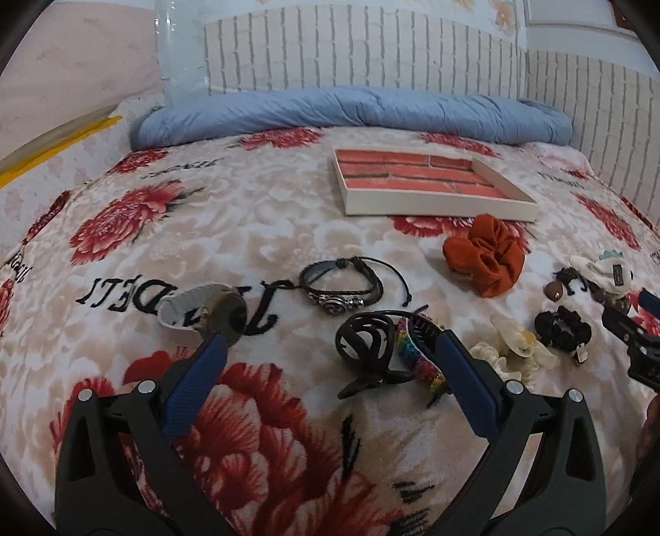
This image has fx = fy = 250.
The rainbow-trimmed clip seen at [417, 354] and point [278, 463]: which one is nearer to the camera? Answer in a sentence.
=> In this photo, of the rainbow-trimmed clip seen at [417, 354] and point [278, 463], the one closer to the camera is point [278, 463].
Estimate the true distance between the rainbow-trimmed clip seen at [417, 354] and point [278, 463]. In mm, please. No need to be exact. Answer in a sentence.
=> The real-world distance between the rainbow-trimmed clip seen at [417, 354] and point [278, 463] is approximately 109 mm.
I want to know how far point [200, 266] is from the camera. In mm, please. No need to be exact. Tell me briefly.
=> Along the camera's viewing axis, point [200, 266] is 243 mm out.
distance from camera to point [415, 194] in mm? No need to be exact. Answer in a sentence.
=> Seen from the camera, point [415, 194] lies at a depth of 297 mm.
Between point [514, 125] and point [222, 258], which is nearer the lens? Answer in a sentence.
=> Of point [222, 258] and point [514, 125], the one in front from the camera's view is point [222, 258].
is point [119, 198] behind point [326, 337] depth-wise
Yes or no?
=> Yes.
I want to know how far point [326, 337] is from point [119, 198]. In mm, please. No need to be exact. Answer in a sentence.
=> Measured point to point, point [326, 337] and point [119, 198] are 583 mm apart.
